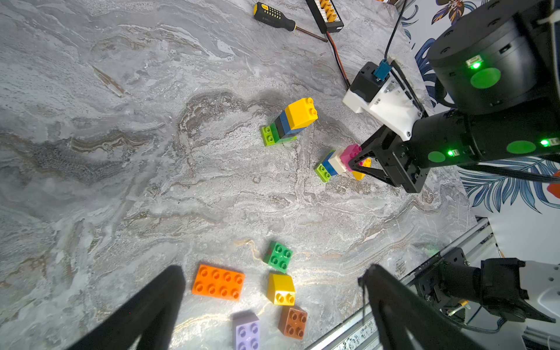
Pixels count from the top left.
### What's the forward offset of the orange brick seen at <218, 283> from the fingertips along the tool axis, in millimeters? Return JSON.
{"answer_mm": 101}

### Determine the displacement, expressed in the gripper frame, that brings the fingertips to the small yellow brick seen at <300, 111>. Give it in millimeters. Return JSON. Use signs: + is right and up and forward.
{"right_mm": 35, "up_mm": 27, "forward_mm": 219}

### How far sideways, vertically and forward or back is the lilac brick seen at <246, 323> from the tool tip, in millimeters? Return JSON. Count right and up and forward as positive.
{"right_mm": -38, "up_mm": -195, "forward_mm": 76}

